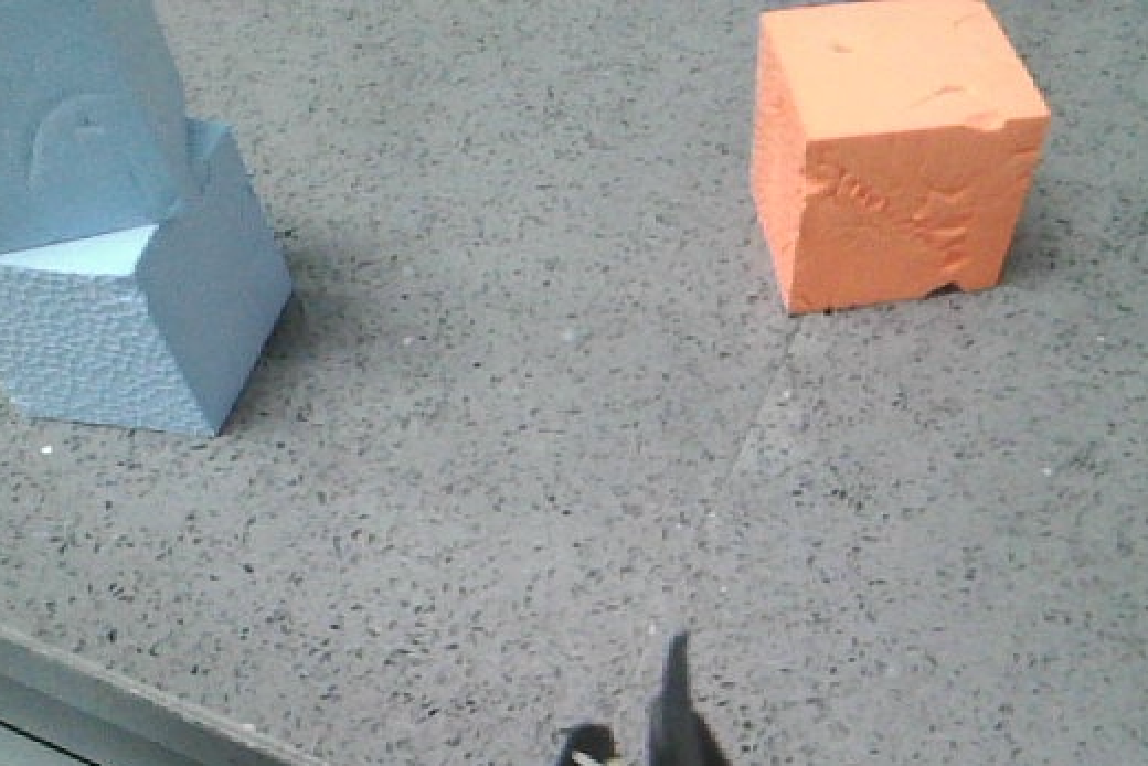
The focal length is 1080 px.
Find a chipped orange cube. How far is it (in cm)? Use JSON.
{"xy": [899, 111], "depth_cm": 27.7}
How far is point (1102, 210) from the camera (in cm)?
34.0
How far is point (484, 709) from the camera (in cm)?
25.0
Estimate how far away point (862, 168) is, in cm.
28.0
